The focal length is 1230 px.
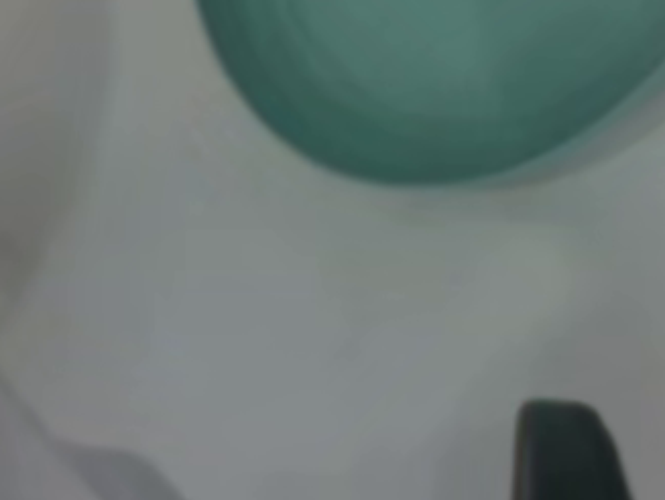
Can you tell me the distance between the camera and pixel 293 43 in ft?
1.288

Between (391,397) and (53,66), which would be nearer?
(391,397)

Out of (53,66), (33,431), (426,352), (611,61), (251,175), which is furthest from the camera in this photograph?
(33,431)

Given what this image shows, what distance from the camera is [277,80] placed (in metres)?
0.388

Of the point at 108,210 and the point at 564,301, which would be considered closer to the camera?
the point at 564,301

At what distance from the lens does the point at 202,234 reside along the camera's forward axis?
425 mm

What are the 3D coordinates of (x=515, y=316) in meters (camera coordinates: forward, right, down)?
(0.342, 0.050, 0.018)

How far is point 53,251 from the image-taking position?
18.80 inches

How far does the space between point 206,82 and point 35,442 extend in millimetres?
712

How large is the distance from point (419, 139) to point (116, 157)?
146 mm

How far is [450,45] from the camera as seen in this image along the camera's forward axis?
357 millimetres

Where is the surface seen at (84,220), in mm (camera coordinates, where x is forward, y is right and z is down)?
(467, -94, -11)

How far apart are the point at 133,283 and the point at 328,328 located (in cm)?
9.4

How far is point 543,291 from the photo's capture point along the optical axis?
337 millimetres

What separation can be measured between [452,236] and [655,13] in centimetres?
8.5

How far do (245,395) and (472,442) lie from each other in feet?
0.295

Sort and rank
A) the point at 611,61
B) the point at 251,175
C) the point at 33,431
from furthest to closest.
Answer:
the point at 33,431
the point at 251,175
the point at 611,61

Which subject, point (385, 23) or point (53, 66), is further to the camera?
point (53, 66)

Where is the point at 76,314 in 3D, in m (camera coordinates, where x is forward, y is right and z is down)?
(0.468, -0.097, 0.024)

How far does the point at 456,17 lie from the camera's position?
0.356 m

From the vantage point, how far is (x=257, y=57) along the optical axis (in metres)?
0.392

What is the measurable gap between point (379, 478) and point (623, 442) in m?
0.081

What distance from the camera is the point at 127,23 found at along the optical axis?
45.4cm
